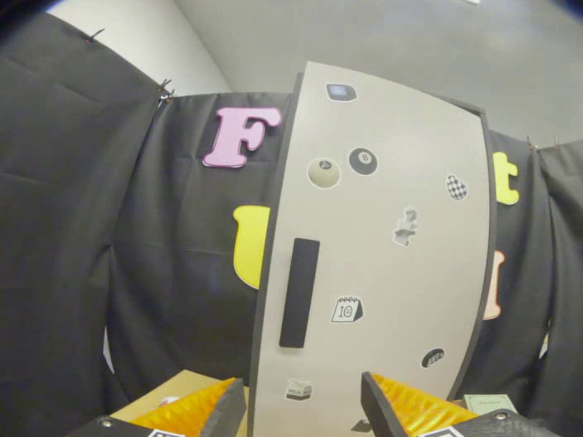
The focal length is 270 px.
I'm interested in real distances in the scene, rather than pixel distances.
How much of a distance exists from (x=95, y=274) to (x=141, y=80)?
1.004 m

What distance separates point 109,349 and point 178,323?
0.437 m

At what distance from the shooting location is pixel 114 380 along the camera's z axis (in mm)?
763

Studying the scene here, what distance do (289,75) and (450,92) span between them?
162.3 centimetres

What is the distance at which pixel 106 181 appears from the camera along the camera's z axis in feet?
2.806

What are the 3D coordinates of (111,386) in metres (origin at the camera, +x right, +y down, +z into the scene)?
(-0.819, 0.797, 0.726)

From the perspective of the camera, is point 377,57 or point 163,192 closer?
point 163,192

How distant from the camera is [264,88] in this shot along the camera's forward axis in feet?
8.744

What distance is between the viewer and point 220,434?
0.256 feet

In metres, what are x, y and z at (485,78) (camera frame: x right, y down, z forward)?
(1.684, -1.518, 1.562)

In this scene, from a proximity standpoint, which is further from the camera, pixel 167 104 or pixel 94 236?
pixel 167 104

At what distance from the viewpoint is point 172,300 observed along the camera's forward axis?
861 mm

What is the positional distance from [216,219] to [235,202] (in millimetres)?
96

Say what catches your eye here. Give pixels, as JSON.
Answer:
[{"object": "handle", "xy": [300, 292]}]

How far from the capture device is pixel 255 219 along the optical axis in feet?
2.980

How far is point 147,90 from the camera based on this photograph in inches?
39.22

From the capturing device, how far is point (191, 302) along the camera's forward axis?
2.810 ft
